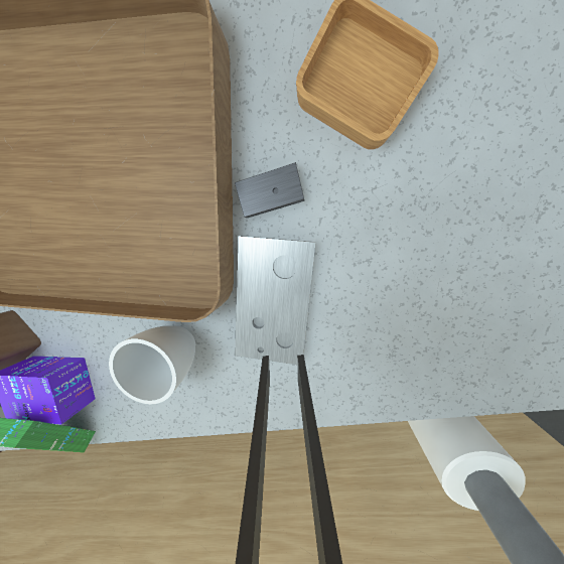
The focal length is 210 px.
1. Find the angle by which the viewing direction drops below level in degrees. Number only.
76
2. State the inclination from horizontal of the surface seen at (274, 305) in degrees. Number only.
0
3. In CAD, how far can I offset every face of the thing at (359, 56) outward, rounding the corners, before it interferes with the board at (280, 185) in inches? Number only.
1.8
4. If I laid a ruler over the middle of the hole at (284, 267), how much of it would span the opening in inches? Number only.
1.1
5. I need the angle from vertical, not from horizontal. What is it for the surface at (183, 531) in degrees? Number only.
0
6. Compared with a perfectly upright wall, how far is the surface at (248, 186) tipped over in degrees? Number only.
90
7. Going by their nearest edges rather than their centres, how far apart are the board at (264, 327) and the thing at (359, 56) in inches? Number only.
4.1
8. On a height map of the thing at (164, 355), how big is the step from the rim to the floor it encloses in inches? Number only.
2.3
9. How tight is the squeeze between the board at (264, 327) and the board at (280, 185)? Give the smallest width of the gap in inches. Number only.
0.8
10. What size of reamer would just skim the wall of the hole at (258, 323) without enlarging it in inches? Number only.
0.6
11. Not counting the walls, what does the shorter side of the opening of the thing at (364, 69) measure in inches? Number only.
2.8
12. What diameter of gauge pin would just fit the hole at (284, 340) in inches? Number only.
0.8
